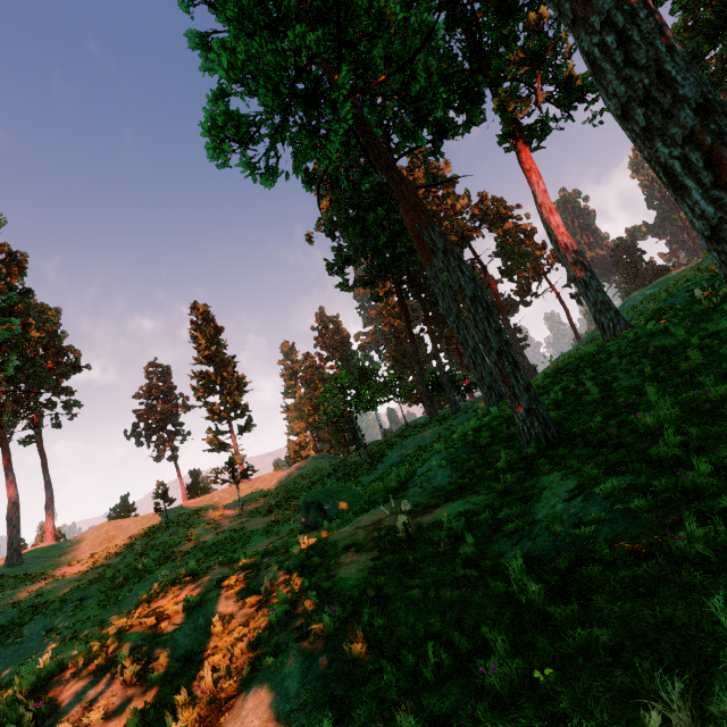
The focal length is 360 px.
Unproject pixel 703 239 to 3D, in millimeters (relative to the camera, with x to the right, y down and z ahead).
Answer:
(5360, -1960, 5727)

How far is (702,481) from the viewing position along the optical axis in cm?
383

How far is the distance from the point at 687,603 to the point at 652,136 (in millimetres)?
6644

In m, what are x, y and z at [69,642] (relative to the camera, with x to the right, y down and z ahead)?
(-12.54, 11.91, 15.52)

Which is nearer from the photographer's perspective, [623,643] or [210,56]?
[623,643]

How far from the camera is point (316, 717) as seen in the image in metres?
4.17

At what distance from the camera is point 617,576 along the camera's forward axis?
135 inches

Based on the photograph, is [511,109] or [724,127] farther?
[511,109]

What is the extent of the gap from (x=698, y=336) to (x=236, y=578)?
525 inches

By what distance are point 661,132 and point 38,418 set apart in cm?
5641

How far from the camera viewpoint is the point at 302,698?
4457 millimetres

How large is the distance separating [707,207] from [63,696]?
1369 centimetres

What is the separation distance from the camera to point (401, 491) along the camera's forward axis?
1053cm

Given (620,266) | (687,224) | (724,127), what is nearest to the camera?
(724,127)

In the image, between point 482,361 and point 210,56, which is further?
point 482,361

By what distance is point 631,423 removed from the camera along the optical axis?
249 inches

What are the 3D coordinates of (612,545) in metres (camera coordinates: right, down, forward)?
(2.77, 2.02, 4.03)

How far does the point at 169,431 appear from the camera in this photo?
51.6 m

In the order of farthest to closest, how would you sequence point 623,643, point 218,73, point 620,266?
point 620,266
point 218,73
point 623,643

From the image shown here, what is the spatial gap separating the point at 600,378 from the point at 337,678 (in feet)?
32.1

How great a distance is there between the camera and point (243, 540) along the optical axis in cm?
2084

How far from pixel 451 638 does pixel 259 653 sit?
3.47 metres

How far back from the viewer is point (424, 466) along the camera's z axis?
10852 mm
